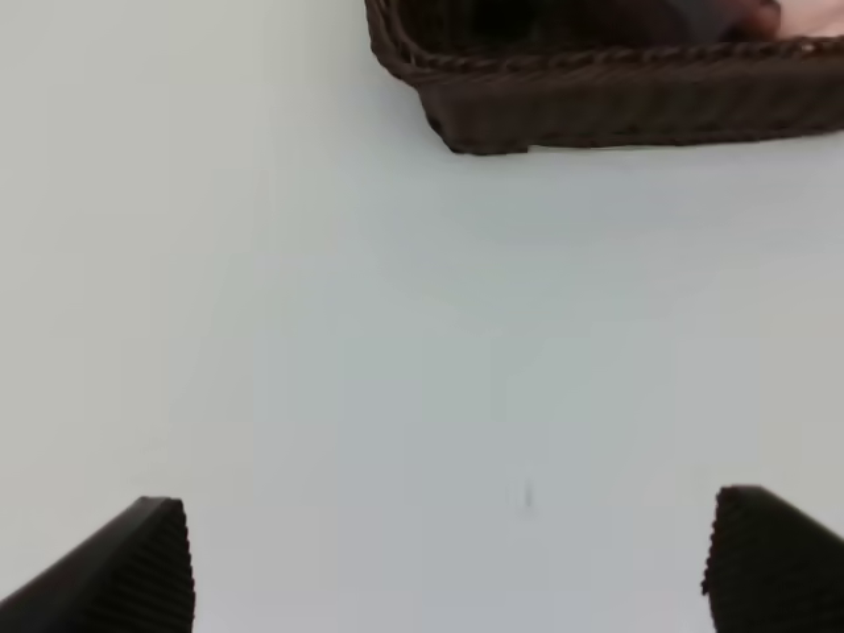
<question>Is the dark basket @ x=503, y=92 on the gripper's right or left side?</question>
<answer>right</answer>
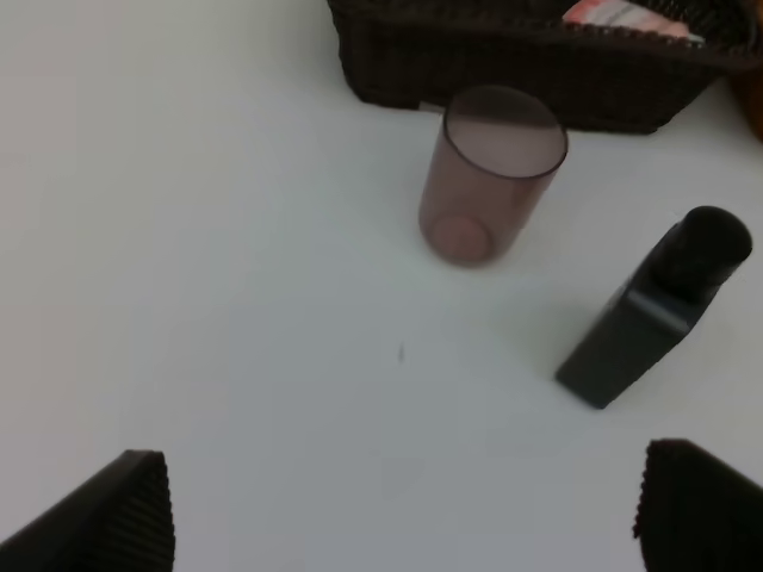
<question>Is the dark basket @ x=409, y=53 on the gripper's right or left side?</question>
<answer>right</answer>
